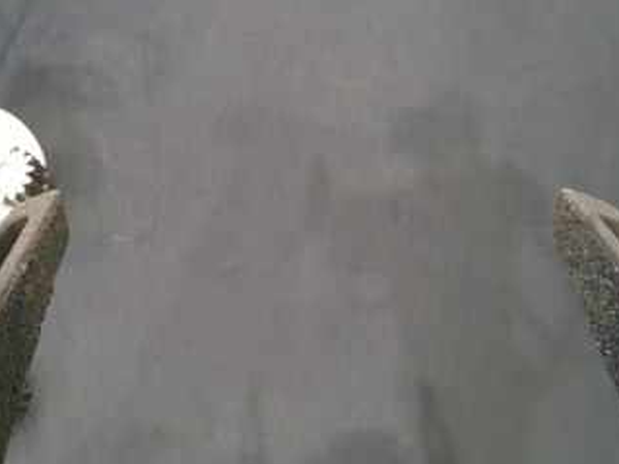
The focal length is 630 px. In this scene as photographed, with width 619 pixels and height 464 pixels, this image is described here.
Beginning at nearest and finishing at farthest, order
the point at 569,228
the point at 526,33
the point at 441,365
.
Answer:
the point at 569,228 → the point at 441,365 → the point at 526,33

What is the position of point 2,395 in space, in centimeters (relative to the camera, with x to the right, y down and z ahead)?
(-4.6, 2.4, 9.0)

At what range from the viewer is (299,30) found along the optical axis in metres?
0.460

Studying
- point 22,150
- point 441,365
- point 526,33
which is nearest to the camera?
point 441,365

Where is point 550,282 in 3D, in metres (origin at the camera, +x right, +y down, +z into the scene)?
(0.147, 0.031, 0.403)

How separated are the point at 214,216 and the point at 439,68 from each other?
0.185 meters

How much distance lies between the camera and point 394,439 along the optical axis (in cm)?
38.4

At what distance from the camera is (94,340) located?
1.343ft

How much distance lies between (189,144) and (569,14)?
27.7 cm

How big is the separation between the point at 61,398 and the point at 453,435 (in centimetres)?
24.9

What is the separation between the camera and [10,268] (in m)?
0.096

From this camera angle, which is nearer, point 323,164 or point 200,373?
point 200,373

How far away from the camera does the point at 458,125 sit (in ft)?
1.422

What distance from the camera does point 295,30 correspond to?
460 mm

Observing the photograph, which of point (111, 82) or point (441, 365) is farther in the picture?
point (111, 82)

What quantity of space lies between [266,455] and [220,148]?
207 mm

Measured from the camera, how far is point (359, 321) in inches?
15.87

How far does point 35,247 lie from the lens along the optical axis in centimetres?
10.4

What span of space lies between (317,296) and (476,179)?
129 mm

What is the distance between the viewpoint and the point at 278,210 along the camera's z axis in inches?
16.74

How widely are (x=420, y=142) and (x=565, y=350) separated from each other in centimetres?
15.9

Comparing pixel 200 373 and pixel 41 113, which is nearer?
pixel 200 373

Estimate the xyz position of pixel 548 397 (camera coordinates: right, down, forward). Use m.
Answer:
(0.140, 0.098, 0.386)
